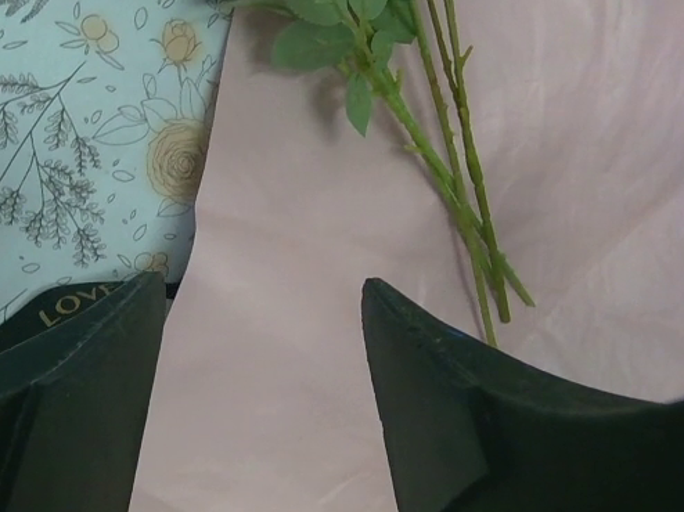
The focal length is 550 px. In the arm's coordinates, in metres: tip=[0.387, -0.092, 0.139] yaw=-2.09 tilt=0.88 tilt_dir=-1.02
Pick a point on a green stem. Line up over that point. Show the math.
Green stem: at (472, 157)
Where the gripper would land: (135, 228)
Error right in the image ≈ 0.202 m
Error up in the image ≈ 0.031 m
Image right, in the arm's axes = (cos(yaw), sin(yaw)) = (cos(-2.09), sin(-2.09)) = (-0.496, -0.868)
Image up, in the arm's axes = (-sin(yaw), cos(yaw)) = (0.868, -0.496)
Move = error right × image right + error up × image up = 0.202 × (-0.496, -0.868) + 0.031 × (0.868, -0.496) = (-0.073, -0.191) m
Goal = tip + move = (0.387, -0.092) + (-0.073, -0.191) = (0.314, -0.283) m
Distance to move = √((-0.073)² + (-0.191)²) = 0.204 m
Lined up already (within 0.02 m)? 0.204 ≥ 0.02, so no
